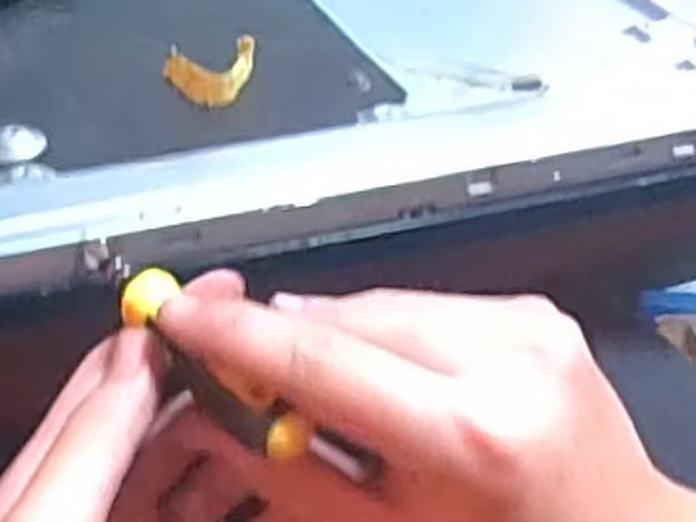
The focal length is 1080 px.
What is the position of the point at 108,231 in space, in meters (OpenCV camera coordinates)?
(-0.075, -0.009, 0.338)

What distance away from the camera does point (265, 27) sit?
19.10 inches

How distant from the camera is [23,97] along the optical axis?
0.421 metres

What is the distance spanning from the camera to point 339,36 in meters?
0.473

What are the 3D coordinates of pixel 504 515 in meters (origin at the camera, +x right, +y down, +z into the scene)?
(0.036, 0.059, 0.252)

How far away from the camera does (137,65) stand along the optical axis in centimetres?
44.9

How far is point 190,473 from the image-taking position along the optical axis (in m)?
0.328

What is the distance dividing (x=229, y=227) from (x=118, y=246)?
0.124 ft

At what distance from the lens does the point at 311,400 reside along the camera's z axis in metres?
0.260

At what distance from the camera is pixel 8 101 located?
416 mm

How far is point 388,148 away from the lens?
1.273 ft

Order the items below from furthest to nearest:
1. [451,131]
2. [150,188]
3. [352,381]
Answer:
[451,131] > [150,188] > [352,381]

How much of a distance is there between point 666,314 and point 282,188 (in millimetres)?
1164

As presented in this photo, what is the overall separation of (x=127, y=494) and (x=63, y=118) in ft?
0.526

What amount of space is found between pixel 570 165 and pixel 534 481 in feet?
0.562

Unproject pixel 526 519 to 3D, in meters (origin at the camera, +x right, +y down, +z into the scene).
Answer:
(0.041, 0.060, 0.251)

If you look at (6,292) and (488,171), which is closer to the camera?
(6,292)

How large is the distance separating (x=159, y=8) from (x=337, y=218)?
186 millimetres

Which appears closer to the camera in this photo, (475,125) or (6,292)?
(6,292)

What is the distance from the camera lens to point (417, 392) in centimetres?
25.1

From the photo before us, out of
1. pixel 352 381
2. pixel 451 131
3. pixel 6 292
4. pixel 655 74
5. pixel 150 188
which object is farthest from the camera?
pixel 655 74

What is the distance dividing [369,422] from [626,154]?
0.635ft

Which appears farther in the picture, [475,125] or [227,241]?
[475,125]
